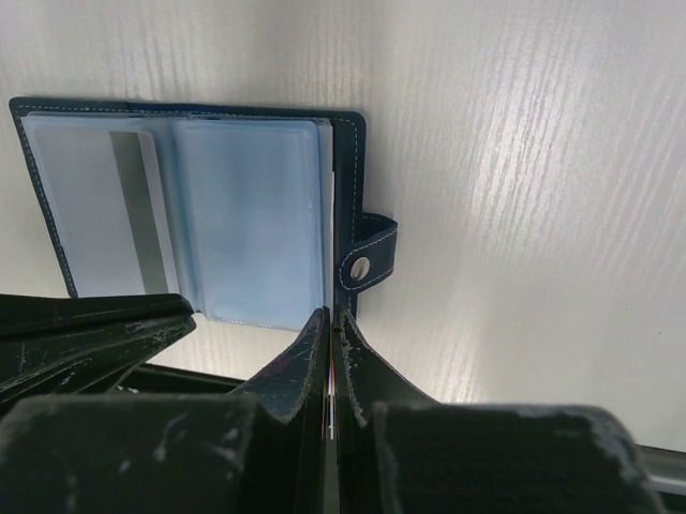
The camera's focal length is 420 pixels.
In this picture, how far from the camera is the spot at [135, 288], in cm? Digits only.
21.0

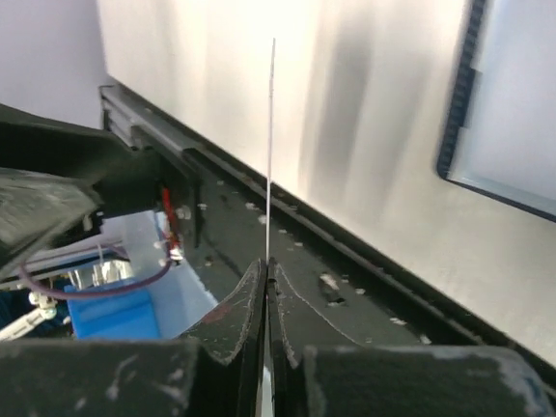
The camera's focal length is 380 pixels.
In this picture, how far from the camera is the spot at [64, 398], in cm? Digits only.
3.0

